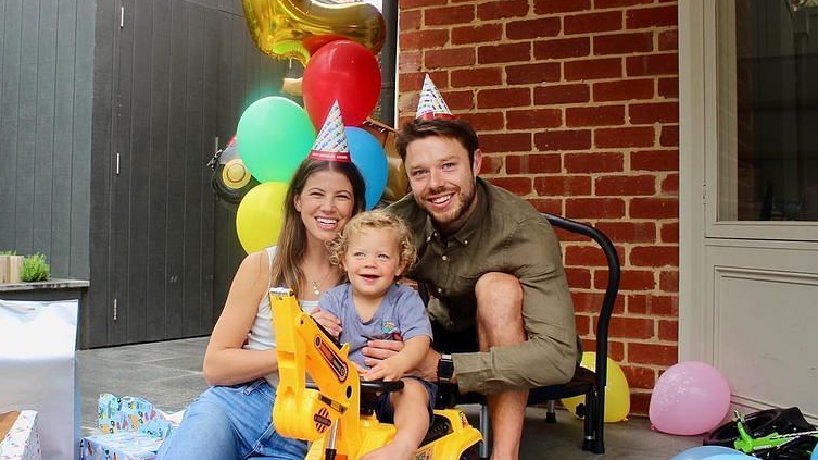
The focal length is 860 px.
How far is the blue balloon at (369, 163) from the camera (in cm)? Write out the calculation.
Opposite edges: (350, 126), (376, 207)
True size ≈ 30.7 cm
Apparent size = √((376 − 350)² + (207 − 126)²) = 85 px
Distance from the camera = focal length × true size / apparent size = 860 × 30.7 / 85 = 310.6 cm
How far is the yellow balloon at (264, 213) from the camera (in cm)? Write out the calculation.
Opposite edges: (264, 182), (253, 252)
True size ≈ 25.2 cm
Apparent size = √((264 − 253)² + (252 − 182)²) = 71 px
Distance from the camera = focal length × true size / apparent size = 860 × 25.2 / 71 = 305.2 cm
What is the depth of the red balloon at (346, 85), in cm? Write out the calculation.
Opposite edges: (346, 40), (346, 125)
True size ≈ 32.6 cm
Apparent size = 125 − 40 = 85 px
Distance from the camera = focal length × true size / apparent size = 860 × 32.6 / 85 = 329.8 cm
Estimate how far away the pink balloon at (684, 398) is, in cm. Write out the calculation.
Opposite edges: (650, 398), (731, 398)
True size ≈ 29.1 cm
Apparent size = 731 − 650 = 81 px
Distance from the camera = focal length × true size / apparent size = 860 × 29.1 / 81 = 309.0 cm
